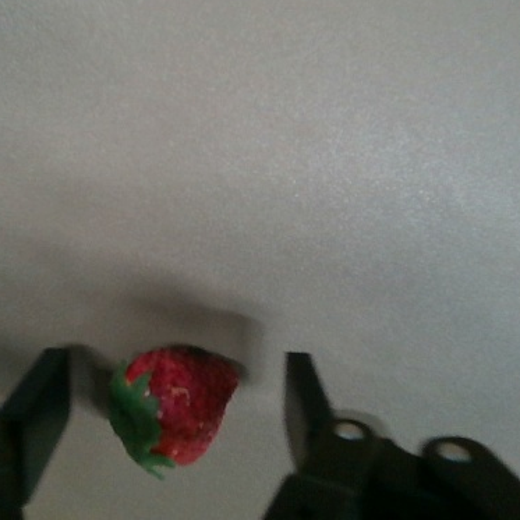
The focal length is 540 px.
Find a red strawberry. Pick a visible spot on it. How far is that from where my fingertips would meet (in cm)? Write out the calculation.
Where the fingertips would meet: pixel (176, 395), depth ≈ 16.4 cm
Red strawberry: pixel (170, 395), depth ≈ 13.6 cm
Ahead = object depth - fingertip depth = 13.6 - 16.4 = -2.8 cm
Right of the fingertips ≈ 0.0 cm
Down from the fingertips ≈ -1.1 cm
Distance = √(ahead² + right² + down²) = √((-2.8)² + 0.0² + (-1.1)²) = 3.0 cm
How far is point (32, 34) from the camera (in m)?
0.139
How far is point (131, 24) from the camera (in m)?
0.142
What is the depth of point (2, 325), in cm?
14.9
